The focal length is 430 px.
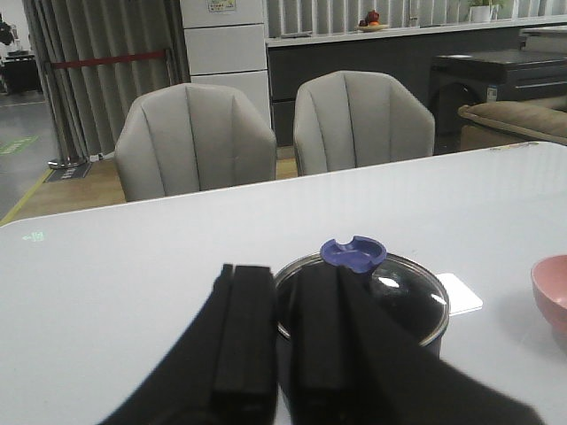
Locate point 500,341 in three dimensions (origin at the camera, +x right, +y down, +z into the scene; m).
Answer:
(0.234, 0.161, 0.476)

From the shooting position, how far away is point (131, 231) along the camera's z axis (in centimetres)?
79.3

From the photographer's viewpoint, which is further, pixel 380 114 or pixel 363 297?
pixel 380 114

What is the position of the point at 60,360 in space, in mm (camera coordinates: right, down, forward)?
(-252, 190, 494)

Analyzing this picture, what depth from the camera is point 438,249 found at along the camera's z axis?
0.673 metres

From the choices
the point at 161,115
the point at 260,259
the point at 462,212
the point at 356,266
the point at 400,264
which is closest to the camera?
the point at 356,266

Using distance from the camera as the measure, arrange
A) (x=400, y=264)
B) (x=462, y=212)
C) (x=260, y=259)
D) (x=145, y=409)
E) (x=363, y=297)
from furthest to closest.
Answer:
(x=462, y=212), (x=260, y=259), (x=400, y=264), (x=363, y=297), (x=145, y=409)

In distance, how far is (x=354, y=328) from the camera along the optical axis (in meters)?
0.089

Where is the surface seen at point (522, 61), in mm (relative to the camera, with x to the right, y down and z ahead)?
(1119, -618, 2061)

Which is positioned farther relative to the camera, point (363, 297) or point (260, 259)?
point (260, 259)

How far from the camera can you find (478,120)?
1.912 m

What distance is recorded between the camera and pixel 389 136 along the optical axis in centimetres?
151.5

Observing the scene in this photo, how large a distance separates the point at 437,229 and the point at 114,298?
0.514 m

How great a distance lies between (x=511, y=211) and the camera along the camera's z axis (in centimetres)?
77.9

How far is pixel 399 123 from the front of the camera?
1.491 meters

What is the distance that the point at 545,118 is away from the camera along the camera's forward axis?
165.9cm

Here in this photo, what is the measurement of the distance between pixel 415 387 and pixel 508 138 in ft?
6.331

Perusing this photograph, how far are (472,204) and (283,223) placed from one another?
35.5cm

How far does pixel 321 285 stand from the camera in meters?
0.109

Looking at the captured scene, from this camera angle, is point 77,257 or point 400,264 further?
point 77,257

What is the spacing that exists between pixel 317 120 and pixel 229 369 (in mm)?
1408

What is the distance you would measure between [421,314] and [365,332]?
0.332m

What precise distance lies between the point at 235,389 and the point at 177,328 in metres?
0.496
